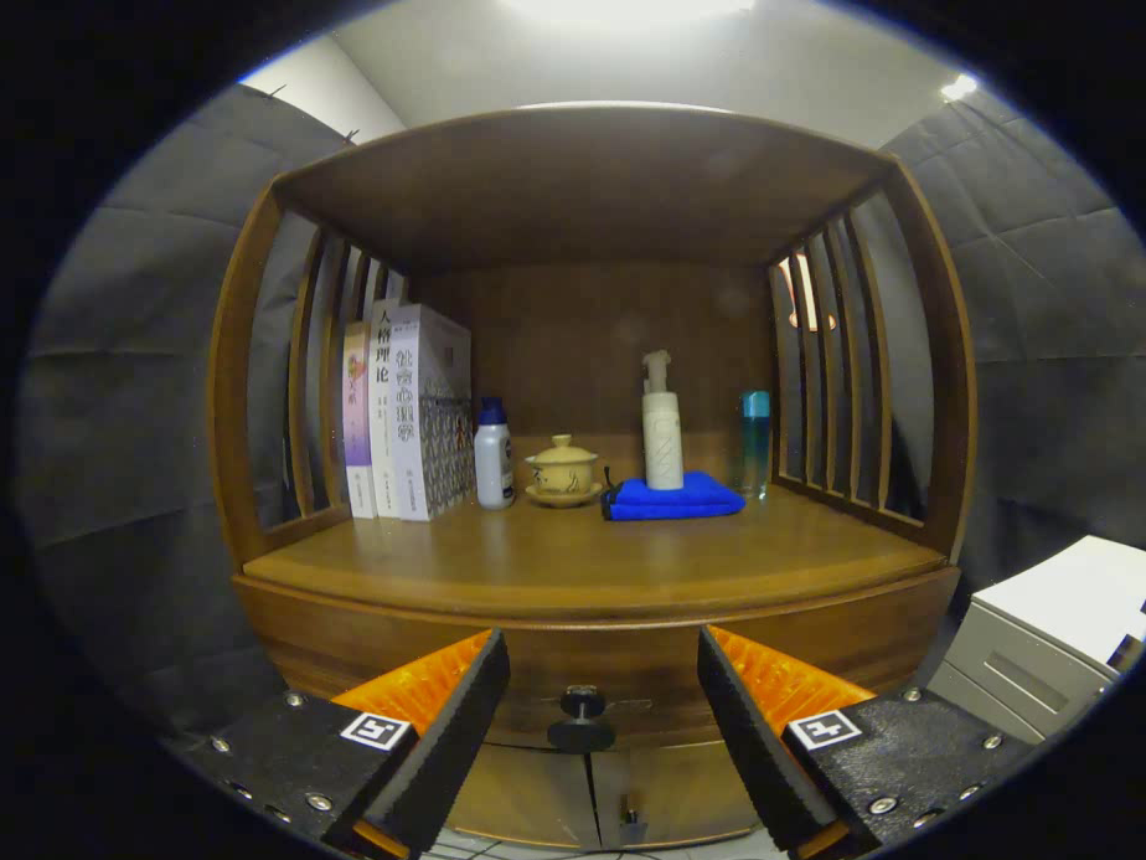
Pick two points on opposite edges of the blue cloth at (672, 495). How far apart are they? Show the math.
Physical span ≈ 12.8 cm
Endpoints: (610, 499), (733, 492)
Span in pixels = √((733 - 610)² + (499 - 492)²) = 123 px
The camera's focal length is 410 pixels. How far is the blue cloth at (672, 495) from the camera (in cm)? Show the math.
Distance = focal length × physical span / span in pixels = 410 × 12.8 / 123 = 42.7 cm
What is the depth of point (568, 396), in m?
0.55
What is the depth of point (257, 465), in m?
0.59
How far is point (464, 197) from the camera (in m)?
0.30
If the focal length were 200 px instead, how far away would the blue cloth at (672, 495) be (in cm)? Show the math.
Distance = focal length × physical span / span in pixels = 200 × 12.8 / 123 = 20.8 cm
